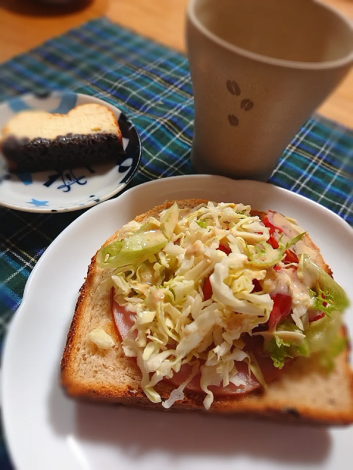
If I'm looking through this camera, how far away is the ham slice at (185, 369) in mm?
219
